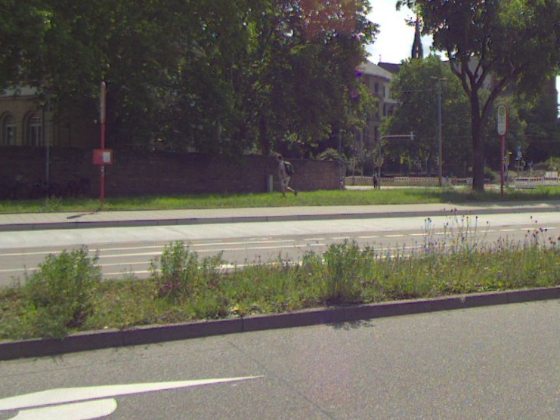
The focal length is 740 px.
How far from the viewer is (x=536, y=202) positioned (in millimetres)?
25190

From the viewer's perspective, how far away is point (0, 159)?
3321cm

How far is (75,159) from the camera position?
119 feet

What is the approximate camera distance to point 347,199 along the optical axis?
83.1 ft

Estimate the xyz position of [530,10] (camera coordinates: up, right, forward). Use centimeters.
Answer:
(836, 1093, 3116)

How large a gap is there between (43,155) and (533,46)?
22.3m

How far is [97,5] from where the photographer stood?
1239 inches

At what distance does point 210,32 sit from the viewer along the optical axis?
3444cm

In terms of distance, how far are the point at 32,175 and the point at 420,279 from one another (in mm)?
29706

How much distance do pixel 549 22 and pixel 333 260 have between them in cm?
2841

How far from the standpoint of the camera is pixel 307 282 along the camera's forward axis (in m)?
7.67

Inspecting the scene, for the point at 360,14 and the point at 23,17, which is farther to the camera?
the point at 360,14

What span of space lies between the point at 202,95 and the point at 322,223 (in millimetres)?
20941

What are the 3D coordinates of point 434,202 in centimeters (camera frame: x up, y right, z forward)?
(26, 513, 2430)

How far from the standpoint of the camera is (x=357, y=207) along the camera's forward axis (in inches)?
877

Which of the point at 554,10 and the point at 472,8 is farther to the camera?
the point at 472,8

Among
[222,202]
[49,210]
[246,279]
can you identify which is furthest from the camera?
[222,202]

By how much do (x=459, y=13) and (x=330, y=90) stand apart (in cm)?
1295

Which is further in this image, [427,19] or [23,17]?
[427,19]

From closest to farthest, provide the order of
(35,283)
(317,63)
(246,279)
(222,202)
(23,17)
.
(35,283)
(246,279)
(222,202)
(23,17)
(317,63)

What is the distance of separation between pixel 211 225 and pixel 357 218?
168 inches

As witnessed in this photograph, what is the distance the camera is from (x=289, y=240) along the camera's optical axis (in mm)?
14365

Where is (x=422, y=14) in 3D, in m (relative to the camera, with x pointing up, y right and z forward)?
(8.61, 6.56, 33.24)
